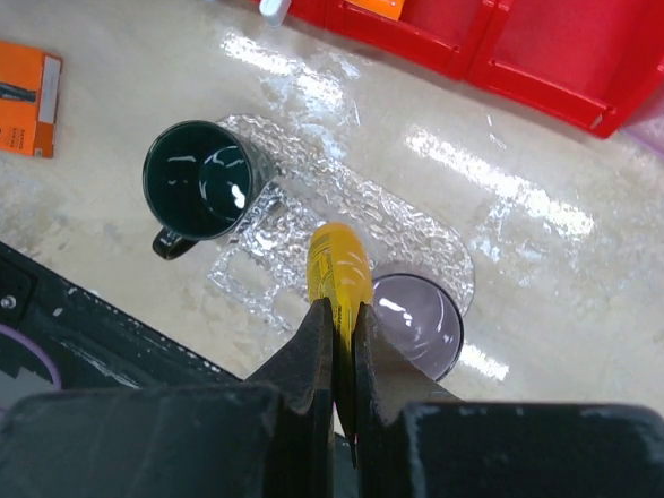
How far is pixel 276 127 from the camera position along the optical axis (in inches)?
16.20

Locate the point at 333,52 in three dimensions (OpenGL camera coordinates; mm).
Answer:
(1, 173, -396)

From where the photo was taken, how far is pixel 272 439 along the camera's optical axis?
40 millimetres

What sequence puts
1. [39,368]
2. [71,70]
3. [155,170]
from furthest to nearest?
1. [39,368]
2. [71,70]
3. [155,170]

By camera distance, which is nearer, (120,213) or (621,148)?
(621,148)

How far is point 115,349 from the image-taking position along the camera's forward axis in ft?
1.52

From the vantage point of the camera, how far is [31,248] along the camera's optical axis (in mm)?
476

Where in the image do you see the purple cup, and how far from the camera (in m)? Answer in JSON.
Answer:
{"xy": [421, 326], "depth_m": 0.332}

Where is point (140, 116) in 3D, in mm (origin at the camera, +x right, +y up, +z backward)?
(-184, 128, -436)

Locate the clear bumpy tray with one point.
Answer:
[279, 224]

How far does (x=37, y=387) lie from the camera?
487mm

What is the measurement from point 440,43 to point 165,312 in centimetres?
35.4

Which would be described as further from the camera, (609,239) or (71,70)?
(71,70)

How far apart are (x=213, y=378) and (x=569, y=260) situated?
0.35 meters

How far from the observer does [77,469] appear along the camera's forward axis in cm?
3.1

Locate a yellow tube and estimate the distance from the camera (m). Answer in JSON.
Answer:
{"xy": [338, 264], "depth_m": 0.180}

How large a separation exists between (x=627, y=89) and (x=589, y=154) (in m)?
0.06

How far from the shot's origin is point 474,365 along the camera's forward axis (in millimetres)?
401

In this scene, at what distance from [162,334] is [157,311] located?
24 millimetres

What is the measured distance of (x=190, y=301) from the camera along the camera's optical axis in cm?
44.8
